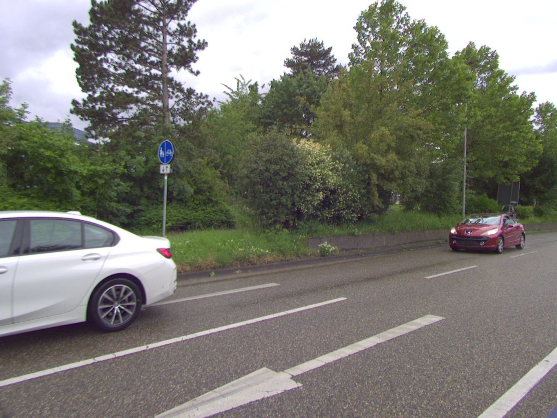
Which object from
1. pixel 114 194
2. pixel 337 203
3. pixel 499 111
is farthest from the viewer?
pixel 499 111

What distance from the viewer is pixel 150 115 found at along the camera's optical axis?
21.1 meters

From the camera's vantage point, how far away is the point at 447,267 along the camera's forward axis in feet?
33.7

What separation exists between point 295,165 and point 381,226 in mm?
4523

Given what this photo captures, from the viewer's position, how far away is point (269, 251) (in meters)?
10.5

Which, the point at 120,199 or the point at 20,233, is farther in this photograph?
the point at 120,199

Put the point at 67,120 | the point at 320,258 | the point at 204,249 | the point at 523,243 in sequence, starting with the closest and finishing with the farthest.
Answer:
the point at 204,249 → the point at 320,258 → the point at 523,243 → the point at 67,120

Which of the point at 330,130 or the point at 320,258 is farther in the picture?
the point at 330,130

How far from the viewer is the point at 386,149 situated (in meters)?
15.7

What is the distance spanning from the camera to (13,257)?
13.4 ft

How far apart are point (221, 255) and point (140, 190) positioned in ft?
38.6

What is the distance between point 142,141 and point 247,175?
8568mm

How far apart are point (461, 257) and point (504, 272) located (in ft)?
10.3

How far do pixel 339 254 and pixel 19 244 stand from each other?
30.7 ft

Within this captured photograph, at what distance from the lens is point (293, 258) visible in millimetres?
11000

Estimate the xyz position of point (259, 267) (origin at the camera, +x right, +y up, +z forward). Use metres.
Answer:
(-0.48, -1.43, 9.98)

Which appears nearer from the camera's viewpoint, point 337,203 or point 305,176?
point 305,176

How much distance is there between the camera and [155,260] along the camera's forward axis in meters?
5.13

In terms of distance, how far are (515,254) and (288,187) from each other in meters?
7.72

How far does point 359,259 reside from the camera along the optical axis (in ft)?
38.5

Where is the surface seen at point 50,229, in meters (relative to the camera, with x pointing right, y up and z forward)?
(-2.62, -0.23, 4.40)

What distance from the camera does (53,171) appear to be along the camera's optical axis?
1215 centimetres

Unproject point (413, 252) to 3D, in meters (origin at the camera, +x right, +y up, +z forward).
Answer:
(4.76, -1.47, 13.94)
